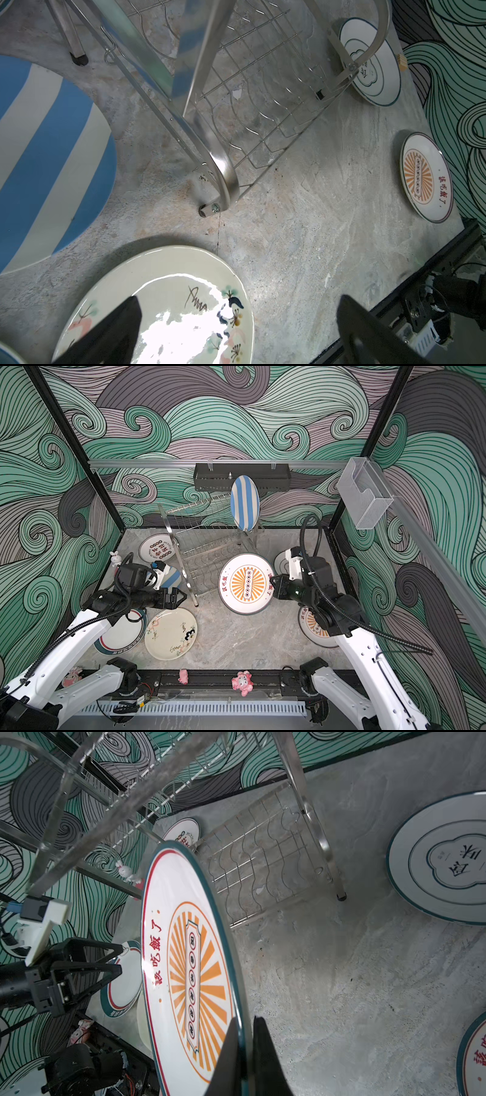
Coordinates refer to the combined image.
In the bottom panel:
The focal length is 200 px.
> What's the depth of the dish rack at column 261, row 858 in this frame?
50 cm
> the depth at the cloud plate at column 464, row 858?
30 cm
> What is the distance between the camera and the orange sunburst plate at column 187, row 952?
17 cm
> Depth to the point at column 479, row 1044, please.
24 cm
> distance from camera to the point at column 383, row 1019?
29 cm
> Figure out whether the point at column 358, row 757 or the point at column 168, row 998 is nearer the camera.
the point at column 168, row 998
